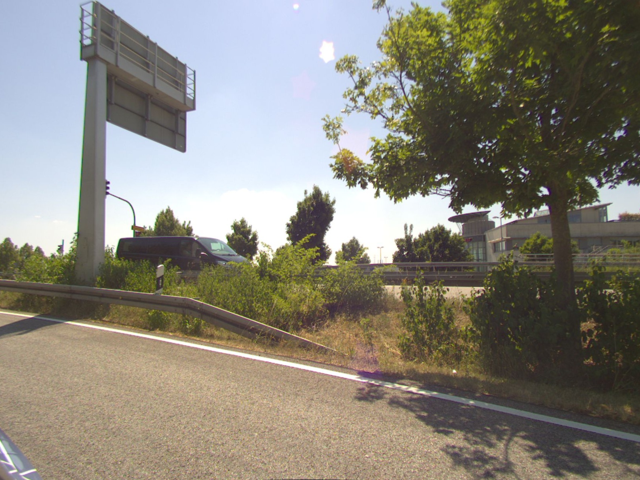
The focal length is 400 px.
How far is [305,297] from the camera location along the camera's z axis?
810 cm

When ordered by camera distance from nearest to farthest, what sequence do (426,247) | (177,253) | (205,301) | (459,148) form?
(459,148)
(205,301)
(177,253)
(426,247)

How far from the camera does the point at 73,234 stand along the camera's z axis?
11.0 metres

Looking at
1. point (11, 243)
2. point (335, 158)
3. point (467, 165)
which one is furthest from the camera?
point (11, 243)

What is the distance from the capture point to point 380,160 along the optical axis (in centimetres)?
482

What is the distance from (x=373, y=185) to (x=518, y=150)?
2.21 meters

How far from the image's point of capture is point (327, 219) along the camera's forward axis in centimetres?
3624

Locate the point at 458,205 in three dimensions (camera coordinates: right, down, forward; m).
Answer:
(1.90, -0.47, 5.52)

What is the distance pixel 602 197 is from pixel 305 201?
3147 centimetres

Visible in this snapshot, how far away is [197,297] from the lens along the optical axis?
8.60 meters

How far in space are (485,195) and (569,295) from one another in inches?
65.1

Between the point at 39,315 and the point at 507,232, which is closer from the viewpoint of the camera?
the point at 39,315

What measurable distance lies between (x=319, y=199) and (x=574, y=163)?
3155 cm

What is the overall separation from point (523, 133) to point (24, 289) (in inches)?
470

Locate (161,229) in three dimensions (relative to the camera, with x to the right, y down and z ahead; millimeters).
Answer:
(-19338, -1293, 48100)

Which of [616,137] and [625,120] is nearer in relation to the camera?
[625,120]

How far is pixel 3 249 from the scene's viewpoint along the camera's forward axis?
253 ft

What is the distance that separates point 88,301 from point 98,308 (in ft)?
1.19

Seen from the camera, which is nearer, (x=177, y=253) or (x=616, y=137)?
(x=616, y=137)

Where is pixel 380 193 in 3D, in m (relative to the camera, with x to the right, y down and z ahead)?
(0.93, -0.70, 6.17)

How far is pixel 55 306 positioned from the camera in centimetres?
953

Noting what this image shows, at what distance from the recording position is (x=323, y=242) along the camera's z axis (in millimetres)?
36809

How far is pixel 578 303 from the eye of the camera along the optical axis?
17.8 feet
